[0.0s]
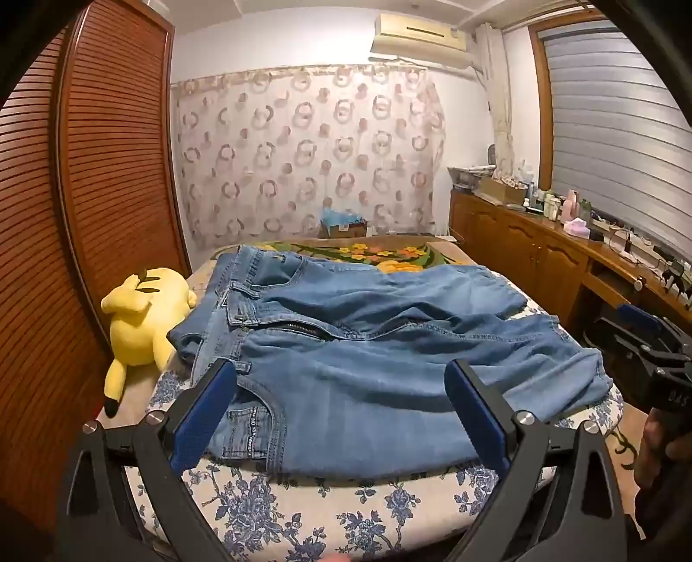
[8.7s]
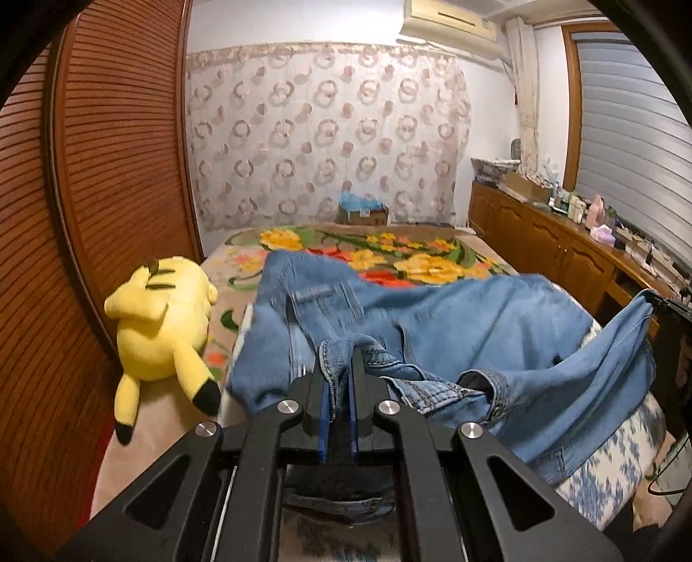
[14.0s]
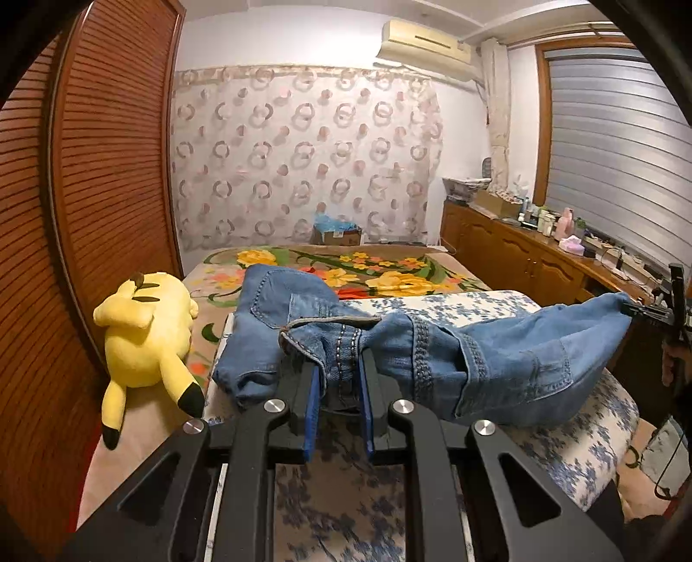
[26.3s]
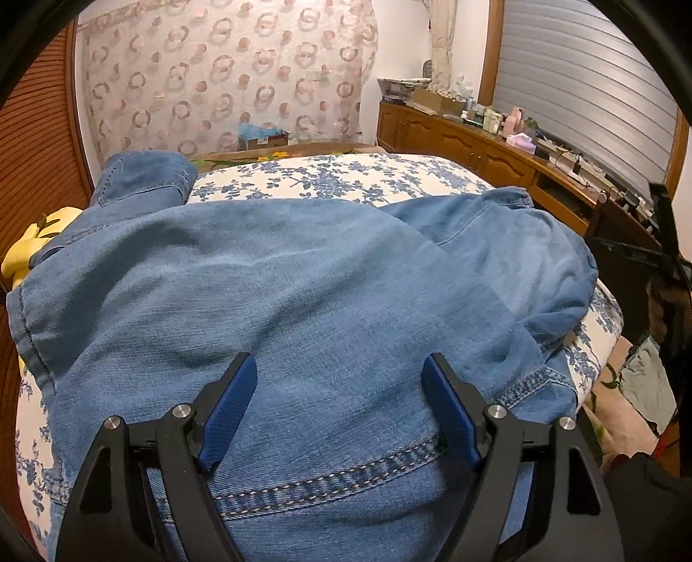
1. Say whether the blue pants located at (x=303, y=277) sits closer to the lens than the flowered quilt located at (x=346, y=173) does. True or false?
true
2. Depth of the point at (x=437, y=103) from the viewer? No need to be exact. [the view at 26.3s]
Depth: 138 cm.
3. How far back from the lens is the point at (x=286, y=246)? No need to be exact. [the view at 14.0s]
About 147 cm from the camera.
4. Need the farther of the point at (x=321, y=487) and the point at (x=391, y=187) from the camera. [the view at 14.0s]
I'd go with the point at (x=391, y=187).
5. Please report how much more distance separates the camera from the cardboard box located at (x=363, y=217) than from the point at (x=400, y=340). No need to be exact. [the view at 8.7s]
Close to 156 cm.
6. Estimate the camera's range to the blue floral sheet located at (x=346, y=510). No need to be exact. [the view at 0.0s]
17 cm from the camera.
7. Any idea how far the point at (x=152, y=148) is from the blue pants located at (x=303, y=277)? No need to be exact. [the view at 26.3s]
Approximately 212 cm.
